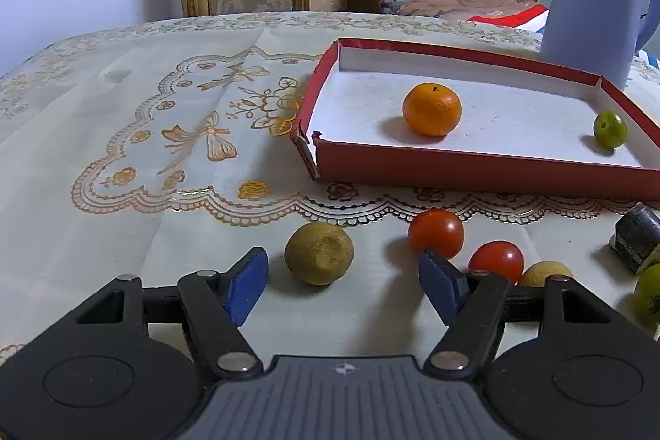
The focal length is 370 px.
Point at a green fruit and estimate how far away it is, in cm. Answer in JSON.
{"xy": [610, 129], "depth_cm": 25.4}
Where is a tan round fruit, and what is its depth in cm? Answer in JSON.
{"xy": [318, 253], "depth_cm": 14.8}
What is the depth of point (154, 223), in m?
0.181
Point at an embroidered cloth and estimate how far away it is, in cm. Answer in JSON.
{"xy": [153, 135], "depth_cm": 25.6}
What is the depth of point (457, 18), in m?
1.012
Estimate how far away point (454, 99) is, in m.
0.254
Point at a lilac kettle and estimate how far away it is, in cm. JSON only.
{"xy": [599, 5], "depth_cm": 35.2}
